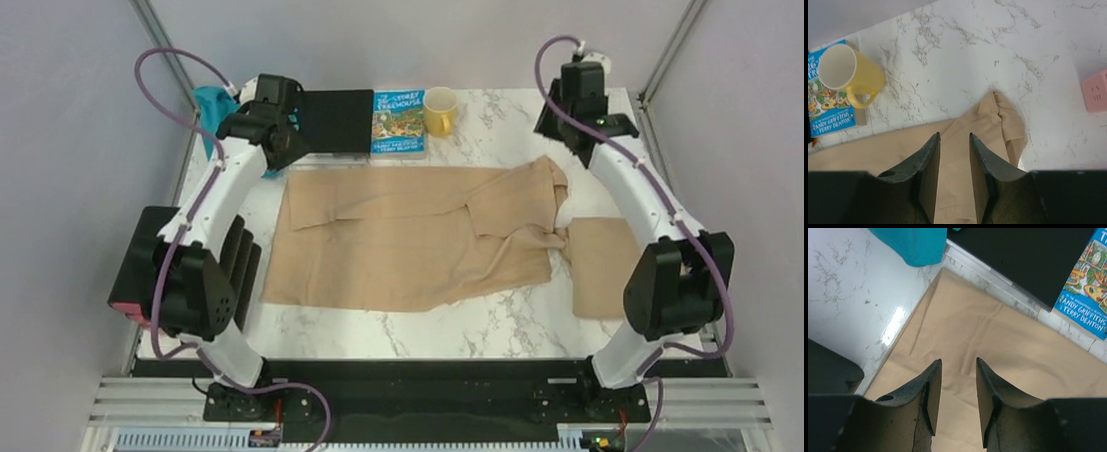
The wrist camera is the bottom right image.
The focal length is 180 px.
**Question:** Where's the teal garment at (920, 246) relative to the claw, left or right?
**Answer:** left

**Question:** How much more must the gripper move forward for its fingers to be level with the teal garment at (920, 246) in inches? Roughly is fine.
**Answer:** 7

